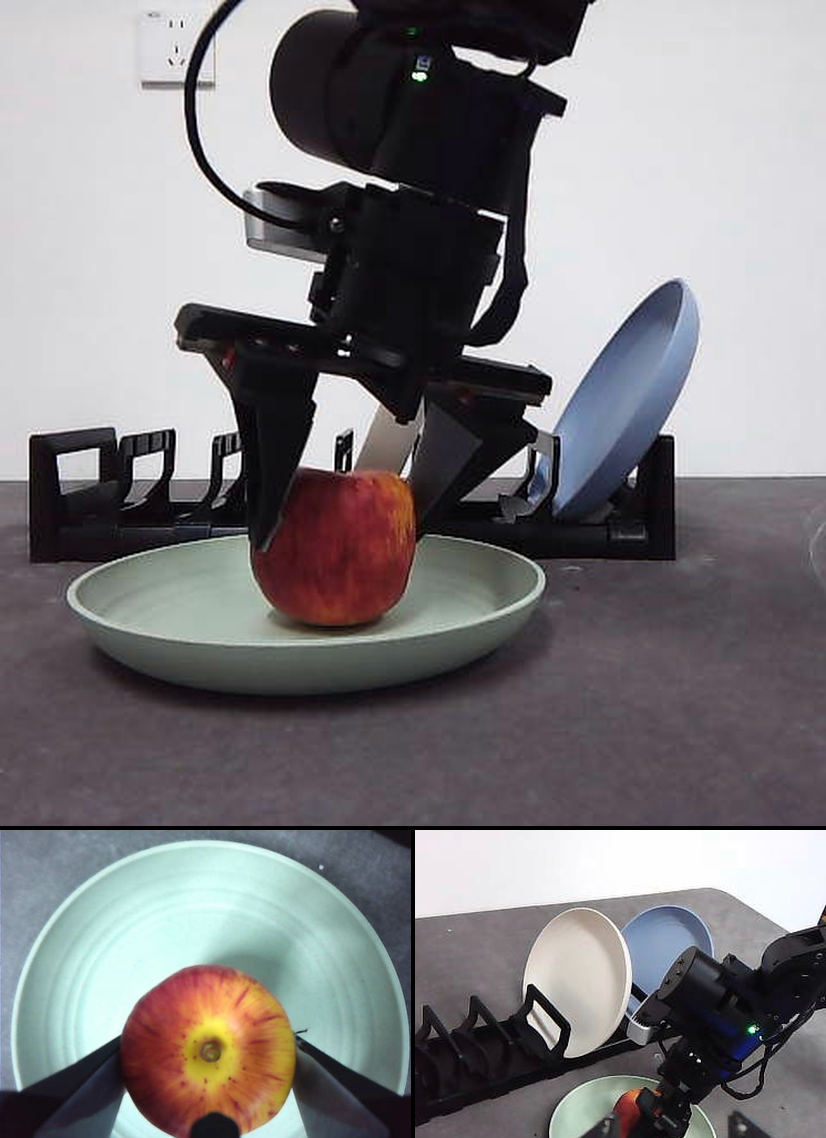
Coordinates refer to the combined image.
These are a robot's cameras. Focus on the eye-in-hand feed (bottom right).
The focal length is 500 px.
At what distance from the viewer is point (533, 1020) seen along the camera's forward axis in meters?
0.73

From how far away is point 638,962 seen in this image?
2.607 feet

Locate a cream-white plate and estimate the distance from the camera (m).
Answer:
[578,967], 0.712 m

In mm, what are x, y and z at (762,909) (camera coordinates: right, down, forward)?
(439, -233, 1549)

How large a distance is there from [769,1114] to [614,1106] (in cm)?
24.2

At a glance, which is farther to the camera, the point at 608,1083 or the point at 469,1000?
the point at 469,1000

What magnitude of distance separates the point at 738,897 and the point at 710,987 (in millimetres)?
1069

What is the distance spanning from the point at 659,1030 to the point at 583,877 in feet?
2.17

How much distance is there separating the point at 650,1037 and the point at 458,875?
58.4 cm

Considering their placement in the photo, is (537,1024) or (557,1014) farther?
(537,1024)

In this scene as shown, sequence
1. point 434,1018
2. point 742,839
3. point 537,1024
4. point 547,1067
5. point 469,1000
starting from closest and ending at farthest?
point 434,1018 < point 547,1067 < point 537,1024 < point 469,1000 < point 742,839

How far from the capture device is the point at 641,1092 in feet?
1.75

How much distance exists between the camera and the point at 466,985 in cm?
80.6

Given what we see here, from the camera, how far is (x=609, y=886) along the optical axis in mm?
1158

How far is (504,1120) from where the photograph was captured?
1.966 ft

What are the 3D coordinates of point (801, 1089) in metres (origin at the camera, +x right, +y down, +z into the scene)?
(0.273, 0.160, 0.730)

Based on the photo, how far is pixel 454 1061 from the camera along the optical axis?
65.0 centimetres

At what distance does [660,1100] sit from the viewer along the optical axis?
20.41 inches
